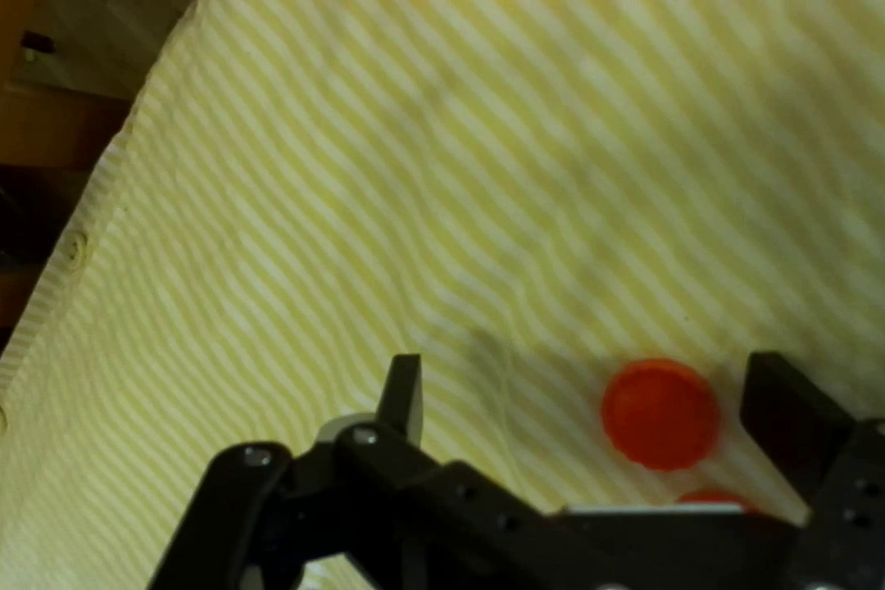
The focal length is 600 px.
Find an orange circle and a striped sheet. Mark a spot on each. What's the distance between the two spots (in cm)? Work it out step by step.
Orange circle: at (661, 415), depth ≈ 15.8 cm
Striped sheet: at (537, 191), depth ≈ 16.7 cm
Difference in the image plane ≈ 6.8 cm
Depth difference = 16.7 - 15.8 = 0.9 cm
Straight-line distance = √(difference in the image plane² + depth difference²) = √(6.8² + 0.9²) = 6.9 cm
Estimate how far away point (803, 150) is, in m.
0.137
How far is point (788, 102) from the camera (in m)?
0.136
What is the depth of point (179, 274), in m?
0.236
